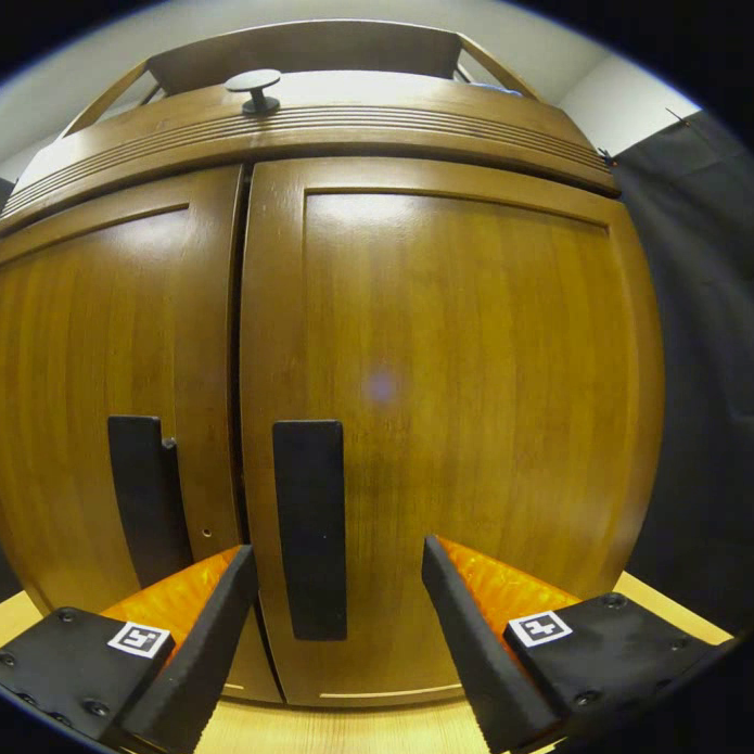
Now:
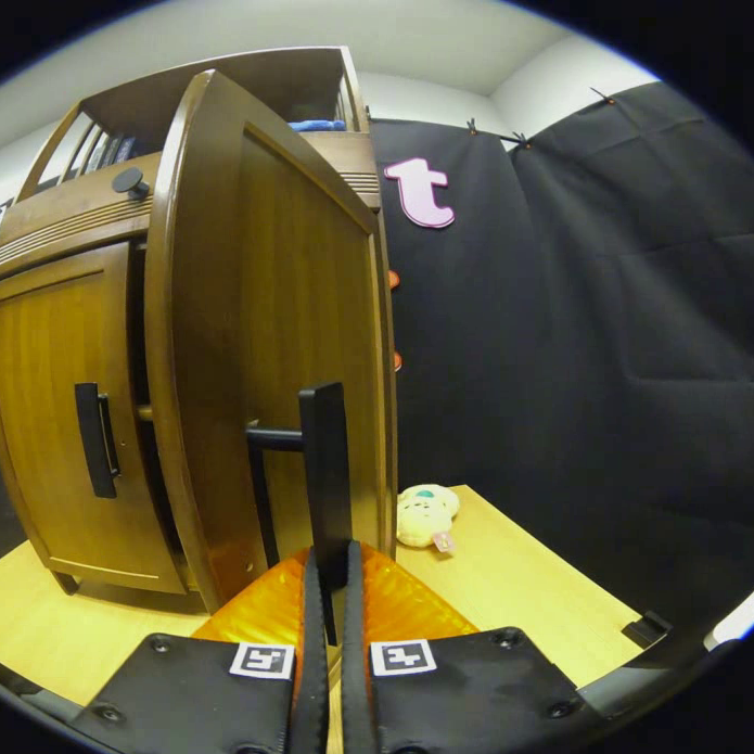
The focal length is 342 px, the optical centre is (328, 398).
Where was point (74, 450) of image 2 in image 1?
[106, 528]
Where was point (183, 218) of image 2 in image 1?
moved
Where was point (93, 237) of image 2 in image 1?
[177, 157]
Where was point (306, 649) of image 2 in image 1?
on the gripper
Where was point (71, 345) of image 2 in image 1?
[107, 337]
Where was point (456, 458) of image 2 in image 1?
hidden
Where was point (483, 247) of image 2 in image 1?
hidden
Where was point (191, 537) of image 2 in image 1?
moved
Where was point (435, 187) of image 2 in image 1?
hidden
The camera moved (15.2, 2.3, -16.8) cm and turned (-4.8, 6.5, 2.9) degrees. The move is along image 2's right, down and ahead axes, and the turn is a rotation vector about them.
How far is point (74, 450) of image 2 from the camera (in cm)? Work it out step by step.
Same point in image 1: (106, 528)
Lens distortion: too large to triangulate
Estimated depth ≈ 35.1 cm
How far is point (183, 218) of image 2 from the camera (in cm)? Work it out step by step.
Same point in image 1: it moved, so can't triangulate
Estimated depth ≈ 10.8 cm
